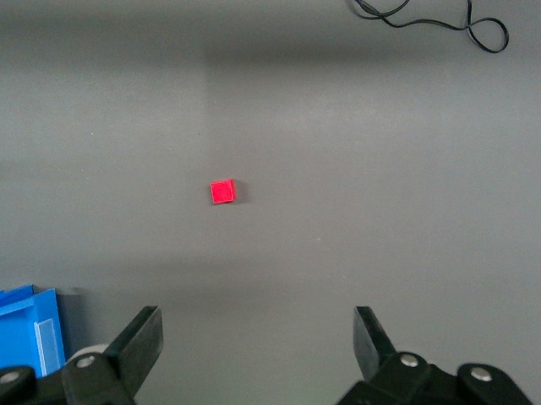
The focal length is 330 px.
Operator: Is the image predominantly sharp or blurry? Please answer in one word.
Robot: Sharp
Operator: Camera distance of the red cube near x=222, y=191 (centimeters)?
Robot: 56.3 cm
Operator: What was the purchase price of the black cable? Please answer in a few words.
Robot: Cannot be determined from the photo.
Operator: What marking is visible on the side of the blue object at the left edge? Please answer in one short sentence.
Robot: It bears a pale, lighter blue rectangular patch.
